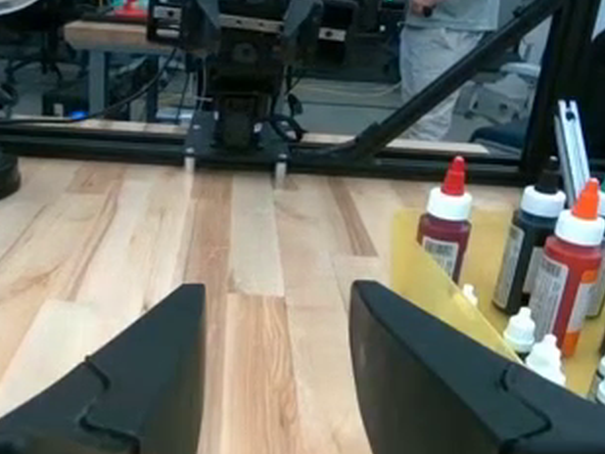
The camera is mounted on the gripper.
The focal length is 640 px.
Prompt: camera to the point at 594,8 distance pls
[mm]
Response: 762 millimeters

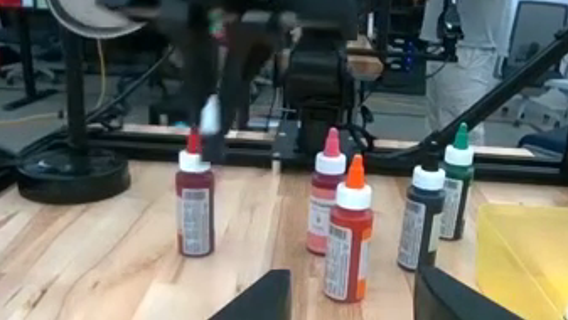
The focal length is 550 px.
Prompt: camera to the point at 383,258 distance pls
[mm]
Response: 518 millimeters

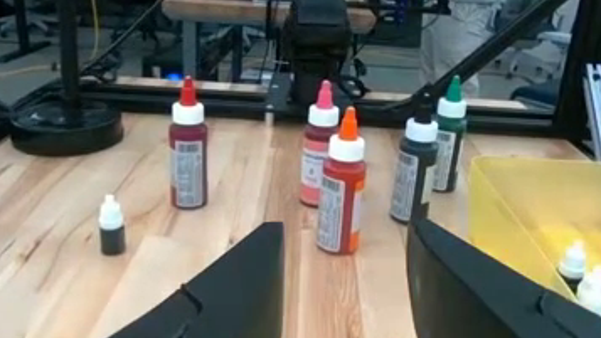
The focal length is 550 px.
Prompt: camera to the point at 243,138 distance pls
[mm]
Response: 687 millimeters

